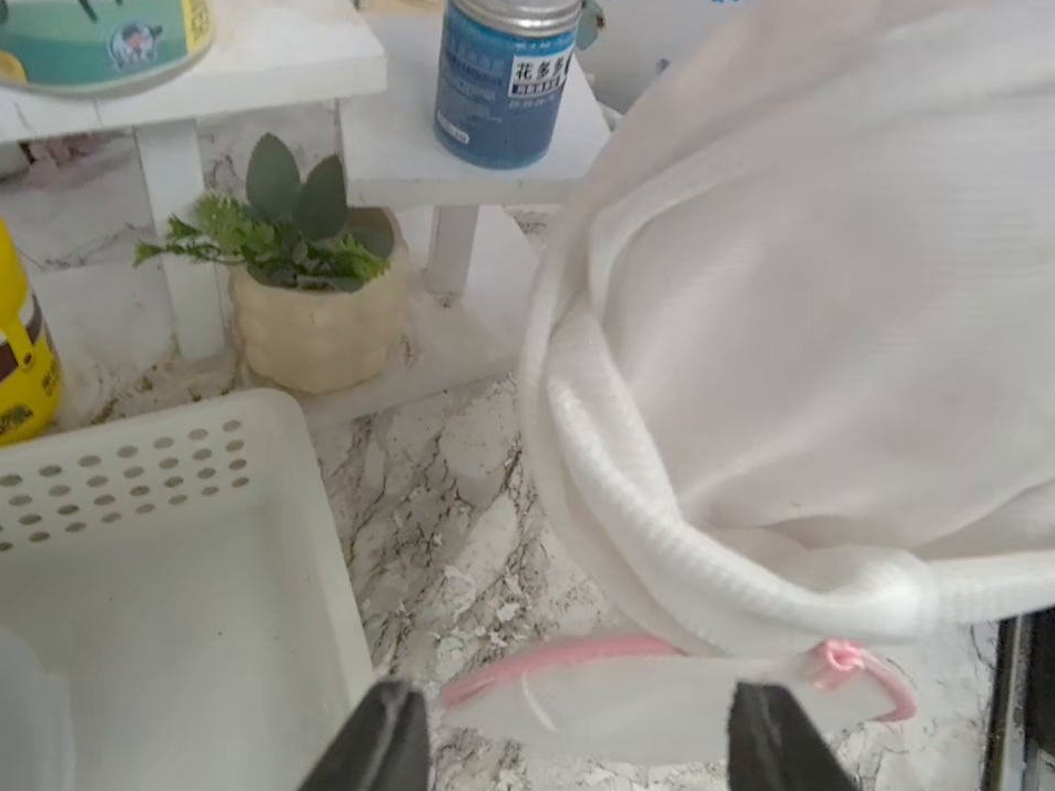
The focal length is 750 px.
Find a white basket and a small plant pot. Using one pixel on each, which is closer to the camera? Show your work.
White basket: pixel (140, 538), depth ~ 36.0 cm
Small plant pot: pixel (317, 340), depth ~ 40.5 cm
Depths: 36.0 < 40.5
Closer to the camera: white basket
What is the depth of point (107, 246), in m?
0.479
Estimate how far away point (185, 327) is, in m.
0.420
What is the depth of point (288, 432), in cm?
35.1
